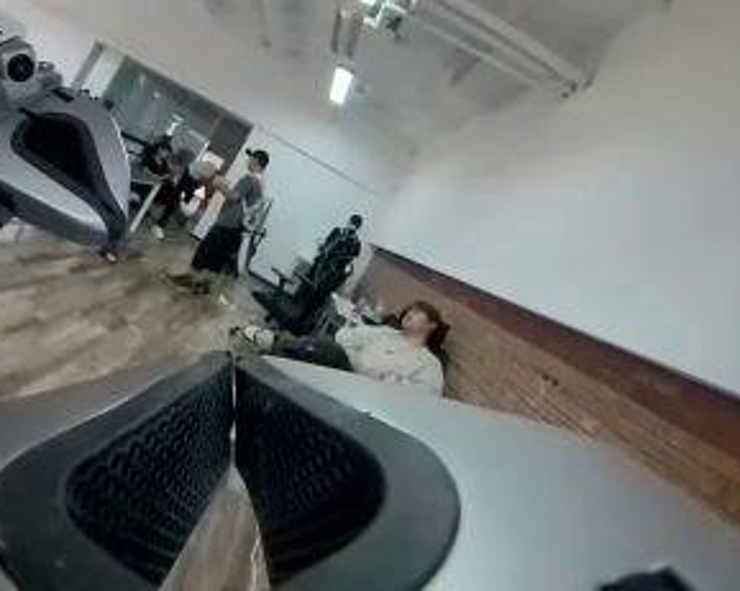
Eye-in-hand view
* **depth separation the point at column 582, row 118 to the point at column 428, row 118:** 236 cm.
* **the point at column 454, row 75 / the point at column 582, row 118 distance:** 167 cm.
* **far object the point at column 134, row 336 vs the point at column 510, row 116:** The point at column 510, row 116.
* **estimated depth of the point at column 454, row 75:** 341 cm.
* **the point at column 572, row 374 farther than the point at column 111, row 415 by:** 167 cm.
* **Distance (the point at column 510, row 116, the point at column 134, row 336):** 345 cm.
